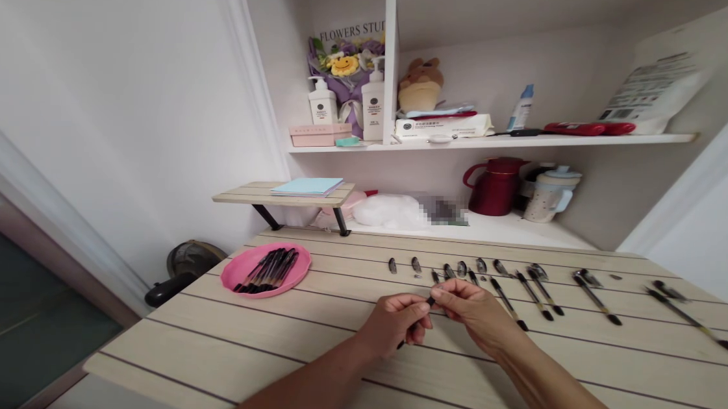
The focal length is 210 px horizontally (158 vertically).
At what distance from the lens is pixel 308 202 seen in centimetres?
43.7

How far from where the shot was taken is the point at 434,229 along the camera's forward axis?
704mm

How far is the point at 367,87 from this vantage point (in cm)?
58.6

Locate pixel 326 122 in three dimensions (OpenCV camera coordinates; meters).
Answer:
(-0.130, -0.379, 0.691)

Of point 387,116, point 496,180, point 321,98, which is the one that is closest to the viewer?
point 387,116

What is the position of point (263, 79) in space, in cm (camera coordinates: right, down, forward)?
(-23.8, -38.9, 45.0)

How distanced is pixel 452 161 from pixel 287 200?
78.8 centimetres

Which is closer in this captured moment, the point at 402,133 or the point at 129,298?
the point at 402,133

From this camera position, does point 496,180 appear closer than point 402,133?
No

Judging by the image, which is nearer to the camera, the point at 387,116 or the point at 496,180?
the point at 387,116

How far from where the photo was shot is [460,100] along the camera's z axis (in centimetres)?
72.6

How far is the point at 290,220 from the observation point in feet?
2.300

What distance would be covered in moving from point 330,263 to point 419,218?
0.369 meters

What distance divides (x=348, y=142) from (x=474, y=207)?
0.601 metres

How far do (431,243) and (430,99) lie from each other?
0.580 m

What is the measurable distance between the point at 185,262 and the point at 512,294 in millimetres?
1208

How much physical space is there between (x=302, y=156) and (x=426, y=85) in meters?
0.590

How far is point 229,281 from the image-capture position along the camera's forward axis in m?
0.428

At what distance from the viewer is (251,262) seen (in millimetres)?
485

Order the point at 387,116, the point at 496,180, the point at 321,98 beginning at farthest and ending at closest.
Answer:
the point at 496,180, the point at 321,98, the point at 387,116

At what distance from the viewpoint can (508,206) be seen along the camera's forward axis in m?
0.825

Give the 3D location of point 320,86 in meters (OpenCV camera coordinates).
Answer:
(-0.142, -0.507, 0.642)

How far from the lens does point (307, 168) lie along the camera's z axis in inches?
37.93
